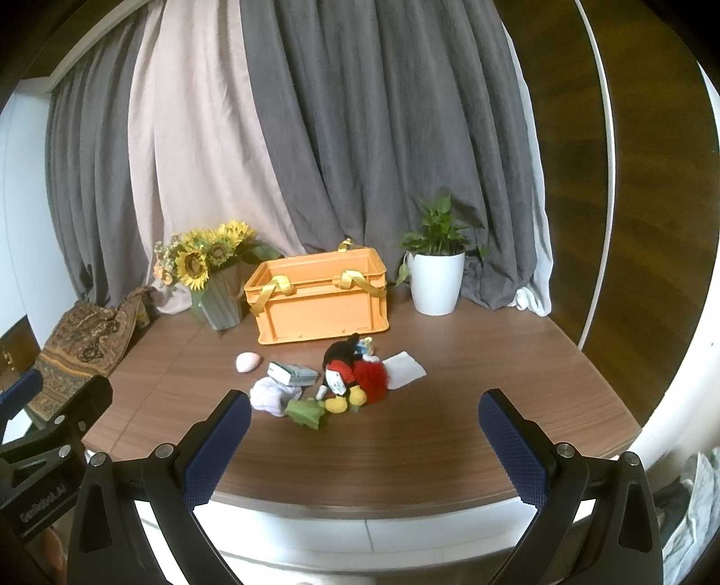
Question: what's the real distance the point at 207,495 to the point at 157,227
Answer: I'd say 36.8 in.

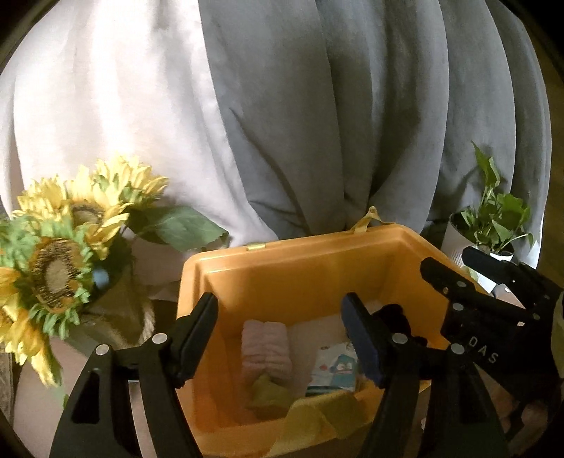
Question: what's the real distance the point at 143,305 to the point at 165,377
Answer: I'd say 7.2 in.

